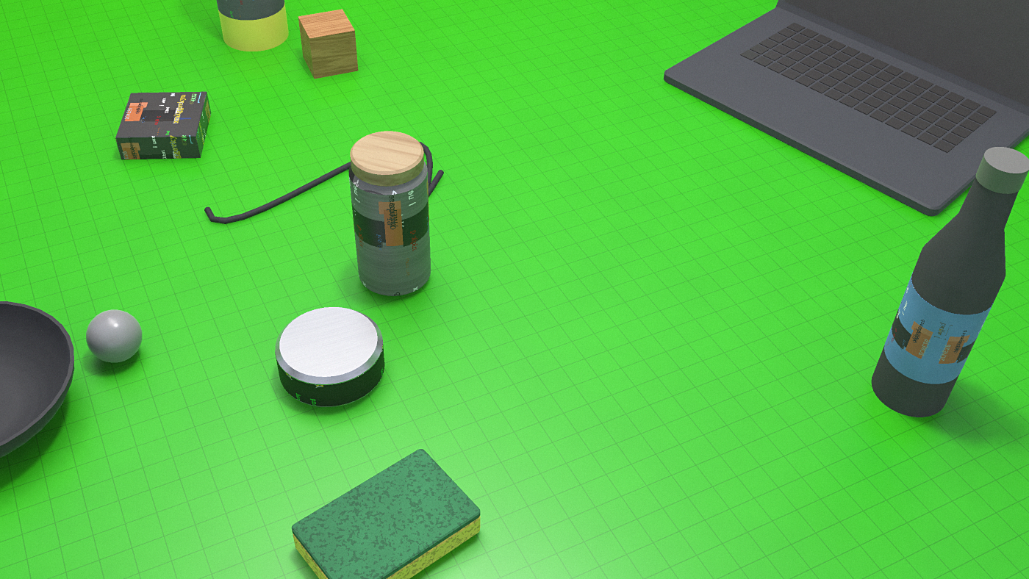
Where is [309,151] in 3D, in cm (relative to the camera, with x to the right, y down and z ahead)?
(-21.0, -14.1, 107.4)

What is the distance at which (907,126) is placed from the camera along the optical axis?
1117 mm

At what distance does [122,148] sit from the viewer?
3.427 ft

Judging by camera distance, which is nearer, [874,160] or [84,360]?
[84,360]

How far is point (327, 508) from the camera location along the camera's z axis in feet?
2.39

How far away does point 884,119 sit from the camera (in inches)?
44.30

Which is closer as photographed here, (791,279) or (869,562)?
(869,562)

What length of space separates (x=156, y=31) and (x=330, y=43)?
240 millimetres

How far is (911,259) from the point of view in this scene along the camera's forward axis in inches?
38.53

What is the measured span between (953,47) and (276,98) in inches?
29.77

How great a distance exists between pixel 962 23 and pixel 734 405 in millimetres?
599

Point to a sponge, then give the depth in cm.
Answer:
[389,524], 72.0 cm

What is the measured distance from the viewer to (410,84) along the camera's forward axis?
1.17 meters

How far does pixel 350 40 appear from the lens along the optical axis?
3.810 ft

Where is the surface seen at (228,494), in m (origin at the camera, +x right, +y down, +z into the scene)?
(-0.208, 0.150, 0.764)

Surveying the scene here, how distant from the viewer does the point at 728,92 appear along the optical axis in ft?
3.80

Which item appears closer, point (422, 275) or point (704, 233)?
point (422, 275)

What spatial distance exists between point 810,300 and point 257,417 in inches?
19.17
